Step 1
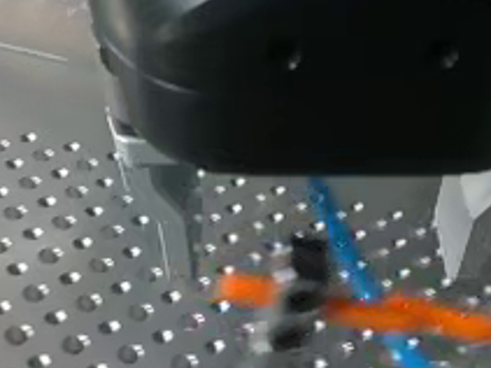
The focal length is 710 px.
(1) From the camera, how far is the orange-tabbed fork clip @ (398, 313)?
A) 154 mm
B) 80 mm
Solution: B
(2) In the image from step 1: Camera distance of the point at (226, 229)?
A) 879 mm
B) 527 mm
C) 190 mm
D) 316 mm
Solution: D
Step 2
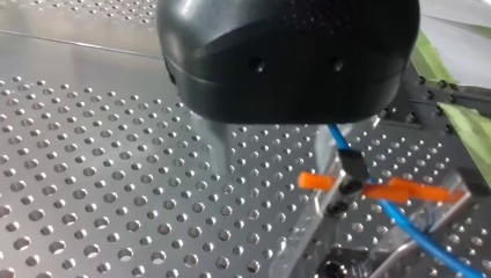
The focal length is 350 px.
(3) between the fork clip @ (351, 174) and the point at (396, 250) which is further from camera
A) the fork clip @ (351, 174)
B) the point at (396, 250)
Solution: B
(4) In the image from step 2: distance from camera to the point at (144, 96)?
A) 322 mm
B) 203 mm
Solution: A
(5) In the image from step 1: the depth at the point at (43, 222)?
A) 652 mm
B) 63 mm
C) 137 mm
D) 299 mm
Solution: D
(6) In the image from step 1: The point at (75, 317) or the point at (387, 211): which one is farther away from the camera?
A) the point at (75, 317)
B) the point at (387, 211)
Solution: B
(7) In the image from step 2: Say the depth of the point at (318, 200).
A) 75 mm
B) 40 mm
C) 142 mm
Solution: A
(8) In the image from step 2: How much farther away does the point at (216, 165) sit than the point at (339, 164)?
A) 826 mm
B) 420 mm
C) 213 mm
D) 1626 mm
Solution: C
